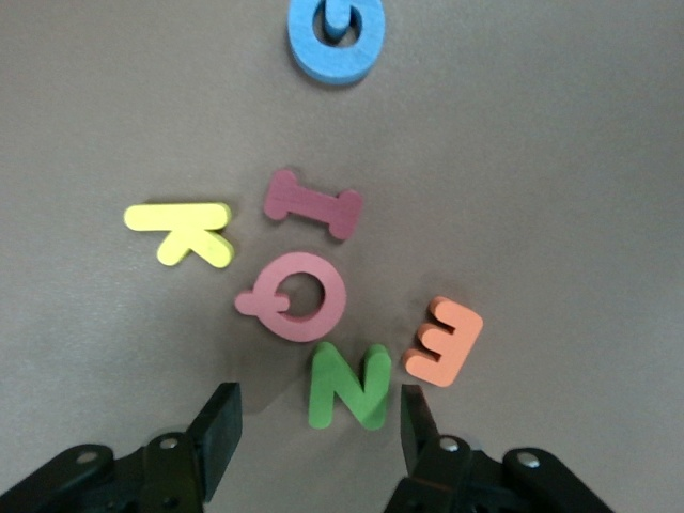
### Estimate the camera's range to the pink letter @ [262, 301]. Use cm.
Maybe 14.6 centimeters.

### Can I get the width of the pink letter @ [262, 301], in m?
Close to 0.033 meters.

